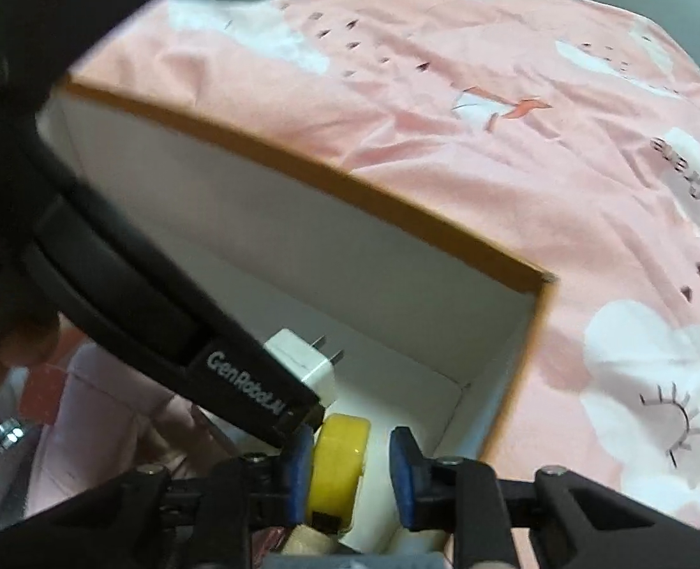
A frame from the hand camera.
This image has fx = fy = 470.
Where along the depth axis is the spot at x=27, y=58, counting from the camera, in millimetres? around 65 mm
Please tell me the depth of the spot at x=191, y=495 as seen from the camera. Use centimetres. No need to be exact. around 8 cm
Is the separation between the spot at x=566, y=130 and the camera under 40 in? yep
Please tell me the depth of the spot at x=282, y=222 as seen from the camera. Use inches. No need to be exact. around 9 in
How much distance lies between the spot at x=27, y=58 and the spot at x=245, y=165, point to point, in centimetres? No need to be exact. around 15 cm
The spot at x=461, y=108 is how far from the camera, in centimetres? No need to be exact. around 43 cm
